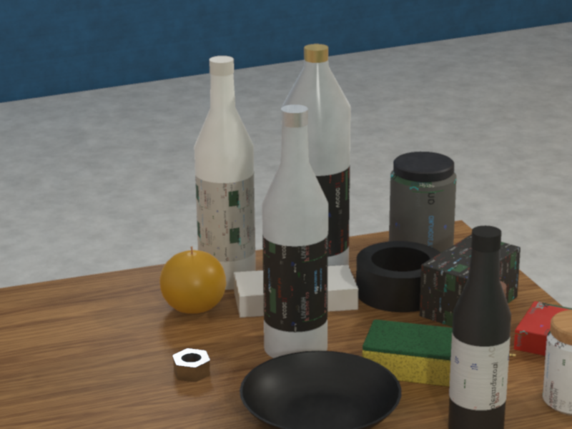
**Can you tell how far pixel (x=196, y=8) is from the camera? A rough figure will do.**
4.8 meters

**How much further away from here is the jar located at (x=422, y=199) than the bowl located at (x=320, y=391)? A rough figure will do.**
0.3 meters

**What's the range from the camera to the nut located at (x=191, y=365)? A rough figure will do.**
1.5 meters

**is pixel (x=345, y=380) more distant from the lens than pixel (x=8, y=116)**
No

